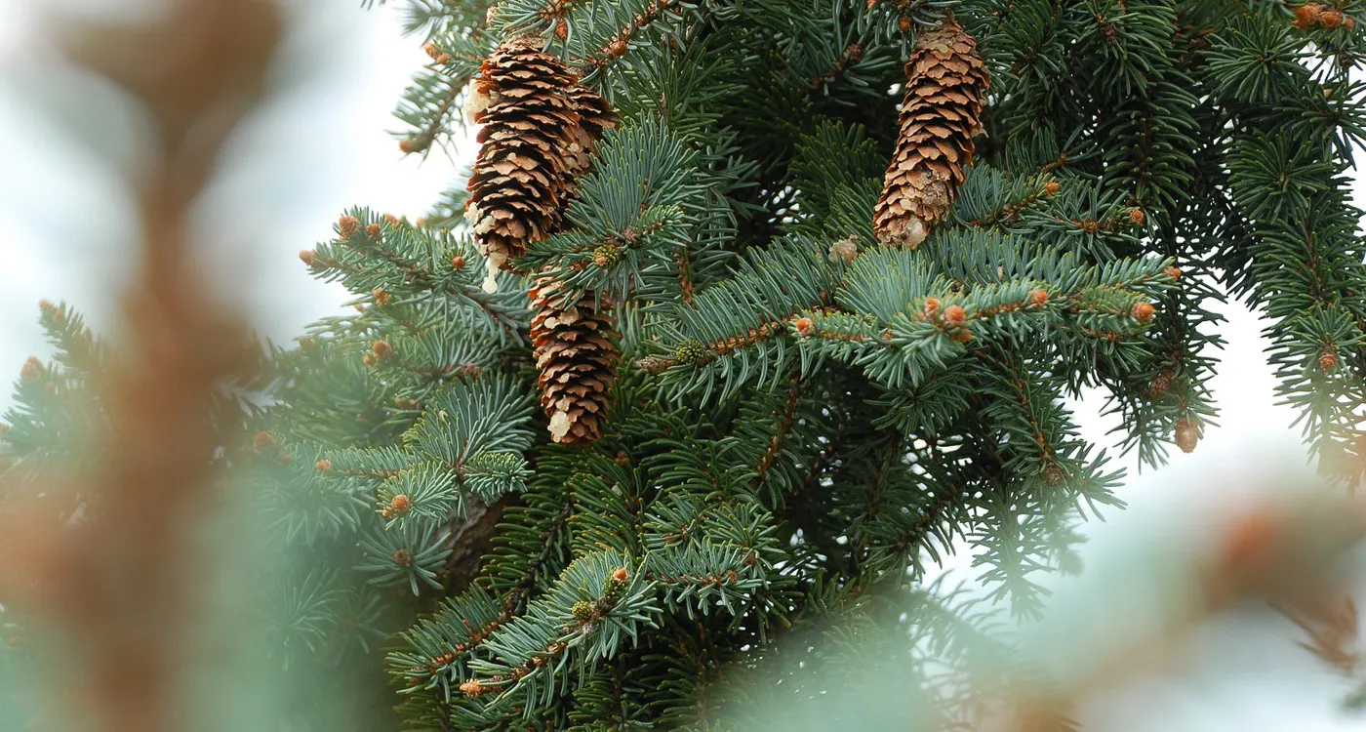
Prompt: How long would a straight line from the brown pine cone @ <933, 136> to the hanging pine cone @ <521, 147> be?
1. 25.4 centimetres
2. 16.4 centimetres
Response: 2

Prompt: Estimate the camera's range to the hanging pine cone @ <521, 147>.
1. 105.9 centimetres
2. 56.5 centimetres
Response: 2

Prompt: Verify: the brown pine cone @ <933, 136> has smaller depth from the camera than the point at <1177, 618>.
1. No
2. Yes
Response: 1

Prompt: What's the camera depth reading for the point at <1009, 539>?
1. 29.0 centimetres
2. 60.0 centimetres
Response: 2

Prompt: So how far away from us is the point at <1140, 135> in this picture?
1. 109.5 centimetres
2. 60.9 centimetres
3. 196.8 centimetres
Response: 2

